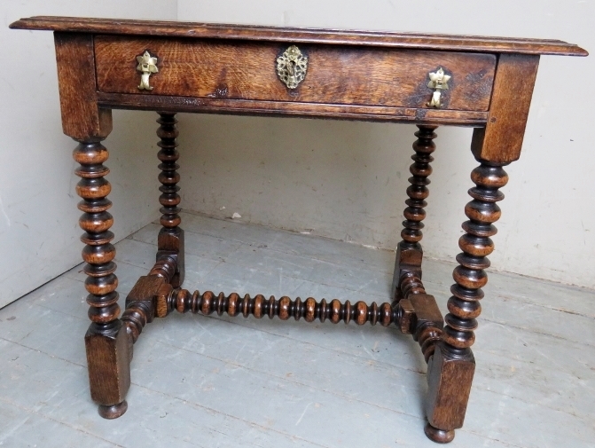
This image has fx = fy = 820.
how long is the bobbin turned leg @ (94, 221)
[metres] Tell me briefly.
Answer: around 0.66 m
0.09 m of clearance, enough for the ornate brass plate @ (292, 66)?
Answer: yes
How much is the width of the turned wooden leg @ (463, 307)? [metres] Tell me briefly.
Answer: It measures about 0.05 m.
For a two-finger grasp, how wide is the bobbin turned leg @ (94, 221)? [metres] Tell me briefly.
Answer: About 0.06 m.
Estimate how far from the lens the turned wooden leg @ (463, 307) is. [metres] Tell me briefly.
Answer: Estimated at 1.43 m.
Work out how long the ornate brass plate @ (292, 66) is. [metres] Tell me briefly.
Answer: 0.07 m, roughly.
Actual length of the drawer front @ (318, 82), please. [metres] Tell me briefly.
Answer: I'd guess 0.64 m.
